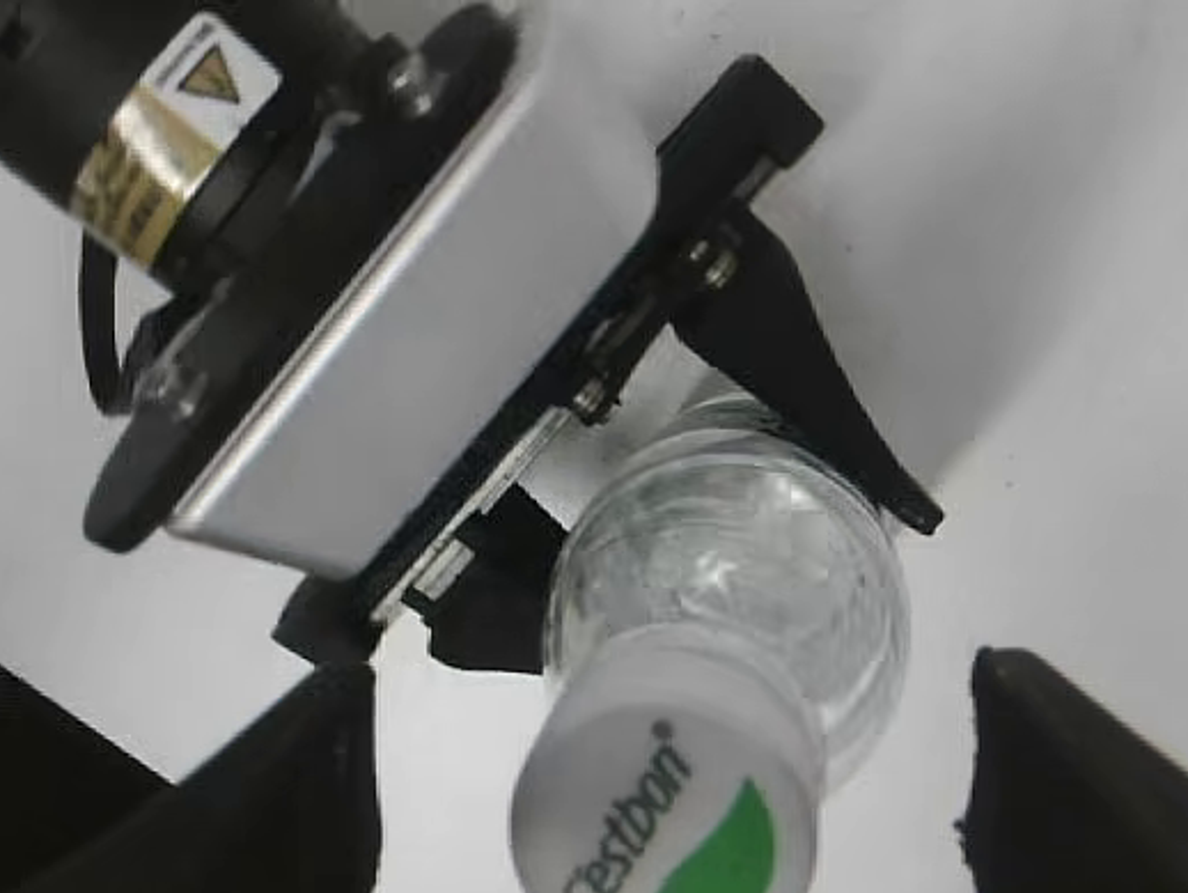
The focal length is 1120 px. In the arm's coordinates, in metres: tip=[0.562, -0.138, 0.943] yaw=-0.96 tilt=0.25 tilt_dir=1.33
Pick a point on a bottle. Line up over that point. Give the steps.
Bottle: at (730, 641)
Where the gripper would land: (675, 745)
Error right in the image: about 0.005 m
Error up in the image: about 0.009 m
Image right, in the arm's axes = (cos(yaw), sin(yaw)) = (cos(-0.96), sin(-0.96)) = (0.574, -0.819)
Image up, in the arm's axes = (-sin(yaw), cos(yaw)) = (0.819, 0.574)
Move = error right * image right + error up * image up = 0.005 * (0.574, -0.819) + 0.009 * (0.819, 0.574) = (0.010, 0.001) m
New position = tip + move = (0.562, -0.138) + (0.010, 0.001) = (0.572, -0.137) m
Length of the move = sqrt(0.010^2 + 0.001^2) = 0.010 m
Already lined up (within 0.02 m)? 0.010 < 0.02, so yes
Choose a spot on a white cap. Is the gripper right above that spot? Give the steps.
White cap: at (673, 774)
Where the gripper would land: (675, 745)
Error right in the image: about 0.002 m
Error up in the image: about 0.002 m
Image right, in the arm's axes = (cos(yaw), sin(yaw)) = (cos(-0.96), sin(-0.96)) = (0.574, -0.819)
Image up, in the arm's axes = (-sin(yaw), cos(yaw)) = (0.819, 0.574)
Move = error right * image right + error up * image up = 0.002 * (0.574, -0.819) + 0.002 * (0.819, 0.574) = (0.003, 0.000) m
New position = tip + move = (0.562, -0.138) + (0.003, 0.000) = (0.565, -0.138) m
Length of the move = sqrt(0.003^2 + 0.000^2) = 0.003 m
Lined up (within 0.02 m)? 0.003 < 0.02, so yes
